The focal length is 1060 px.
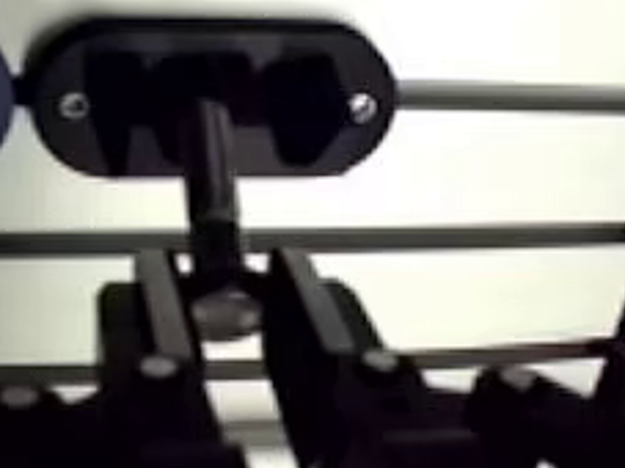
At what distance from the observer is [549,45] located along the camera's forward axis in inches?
12.66

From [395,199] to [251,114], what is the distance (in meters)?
0.079

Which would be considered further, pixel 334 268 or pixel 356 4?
pixel 334 268

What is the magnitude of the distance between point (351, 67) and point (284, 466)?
15.1 centimetres

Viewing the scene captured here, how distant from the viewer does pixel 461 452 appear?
0.385 ft

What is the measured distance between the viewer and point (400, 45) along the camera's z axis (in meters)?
0.308

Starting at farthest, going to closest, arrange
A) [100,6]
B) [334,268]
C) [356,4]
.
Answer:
1. [334,268]
2. [356,4]
3. [100,6]

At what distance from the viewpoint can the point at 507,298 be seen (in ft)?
1.213

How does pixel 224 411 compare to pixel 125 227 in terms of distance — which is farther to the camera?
pixel 224 411

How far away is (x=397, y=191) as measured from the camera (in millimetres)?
334

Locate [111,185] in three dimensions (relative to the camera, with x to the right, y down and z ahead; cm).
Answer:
(-5.9, -1.4, 30.5)

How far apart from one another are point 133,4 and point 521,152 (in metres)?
0.136

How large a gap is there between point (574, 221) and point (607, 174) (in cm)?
2.0

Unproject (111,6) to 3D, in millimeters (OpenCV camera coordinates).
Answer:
(-53, -61, 277)

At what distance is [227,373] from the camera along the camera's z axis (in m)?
0.355

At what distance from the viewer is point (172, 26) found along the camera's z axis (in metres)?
0.279

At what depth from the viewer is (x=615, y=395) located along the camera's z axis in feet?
1.355

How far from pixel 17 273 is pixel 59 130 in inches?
2.17

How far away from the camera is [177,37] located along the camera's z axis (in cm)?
27.7

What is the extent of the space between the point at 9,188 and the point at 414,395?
0.628ft

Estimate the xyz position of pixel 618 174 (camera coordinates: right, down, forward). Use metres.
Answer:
(0.107, -0.019, 0.355)

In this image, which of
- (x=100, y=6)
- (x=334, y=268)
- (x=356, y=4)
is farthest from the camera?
(x=334, y=268)

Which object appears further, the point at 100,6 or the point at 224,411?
the point at 224,411
